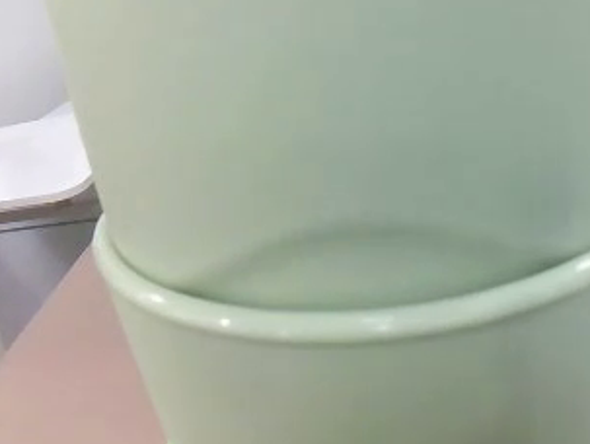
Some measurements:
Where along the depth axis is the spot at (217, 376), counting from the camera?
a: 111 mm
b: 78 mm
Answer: b
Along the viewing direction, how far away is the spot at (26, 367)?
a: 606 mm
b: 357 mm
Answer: a
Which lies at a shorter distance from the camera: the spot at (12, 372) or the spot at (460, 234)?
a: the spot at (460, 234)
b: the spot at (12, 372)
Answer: a
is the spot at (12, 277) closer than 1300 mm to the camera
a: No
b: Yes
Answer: a
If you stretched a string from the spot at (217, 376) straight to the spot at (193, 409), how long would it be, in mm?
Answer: 10 mm.
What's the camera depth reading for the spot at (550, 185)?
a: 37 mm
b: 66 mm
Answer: b
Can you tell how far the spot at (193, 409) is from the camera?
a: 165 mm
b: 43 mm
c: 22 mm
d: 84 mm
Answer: d
